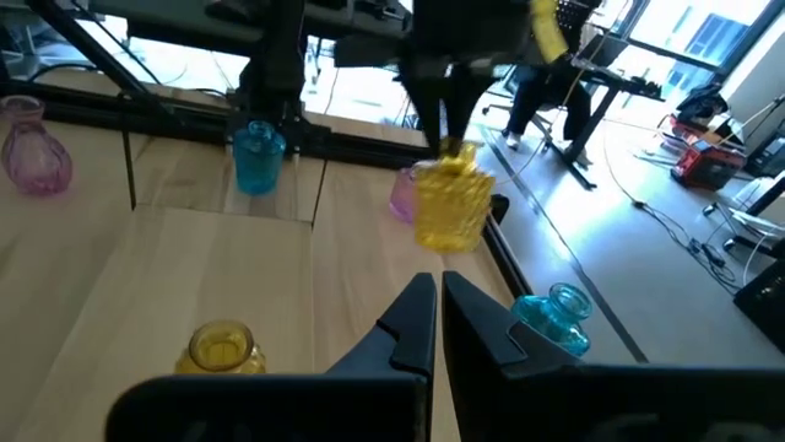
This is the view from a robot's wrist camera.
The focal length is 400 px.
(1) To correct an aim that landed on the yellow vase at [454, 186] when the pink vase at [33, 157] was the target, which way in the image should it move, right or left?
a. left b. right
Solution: a
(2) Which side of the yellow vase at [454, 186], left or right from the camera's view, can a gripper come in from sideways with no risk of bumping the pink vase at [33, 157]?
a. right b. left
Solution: a
